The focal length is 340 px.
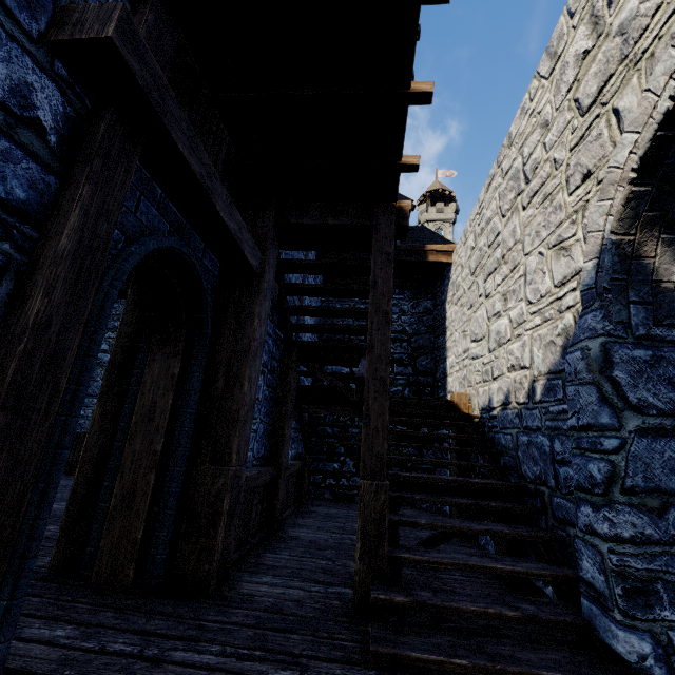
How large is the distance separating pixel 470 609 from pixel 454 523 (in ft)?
2.76

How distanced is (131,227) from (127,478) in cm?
211

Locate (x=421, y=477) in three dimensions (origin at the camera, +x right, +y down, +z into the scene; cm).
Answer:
(98, 164, 396)

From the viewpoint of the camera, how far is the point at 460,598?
258 centimetres

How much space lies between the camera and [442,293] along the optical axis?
917 centimetres

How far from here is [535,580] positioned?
141 inches

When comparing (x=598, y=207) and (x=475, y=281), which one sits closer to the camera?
(x=598, y=207)

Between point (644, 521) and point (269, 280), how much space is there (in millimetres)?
3767

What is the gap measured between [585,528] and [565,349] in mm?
1559

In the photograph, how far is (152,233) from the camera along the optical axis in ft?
8.46

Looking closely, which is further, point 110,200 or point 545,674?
point 545,674

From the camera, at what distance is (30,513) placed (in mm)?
1707

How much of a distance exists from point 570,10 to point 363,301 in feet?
23.0

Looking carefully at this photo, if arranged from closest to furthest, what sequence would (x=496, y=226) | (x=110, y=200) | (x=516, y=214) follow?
1. (x=110, y=200)
2. (x=516, y=214)
3. (x=496, y=226)

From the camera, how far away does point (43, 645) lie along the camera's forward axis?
6.68 feet

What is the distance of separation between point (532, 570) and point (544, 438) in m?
1.29

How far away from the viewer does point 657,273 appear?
257cm

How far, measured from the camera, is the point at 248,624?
2.47 metres

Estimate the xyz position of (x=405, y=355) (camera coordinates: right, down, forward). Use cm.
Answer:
(187, 51, 930)

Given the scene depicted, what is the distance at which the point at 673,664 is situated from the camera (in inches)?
76.2

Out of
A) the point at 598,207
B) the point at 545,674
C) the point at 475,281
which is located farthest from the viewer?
the point at 475,281

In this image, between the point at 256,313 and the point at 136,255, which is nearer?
the point at 136,255

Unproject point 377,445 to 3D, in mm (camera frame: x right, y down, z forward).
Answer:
(366, 999, 3119)
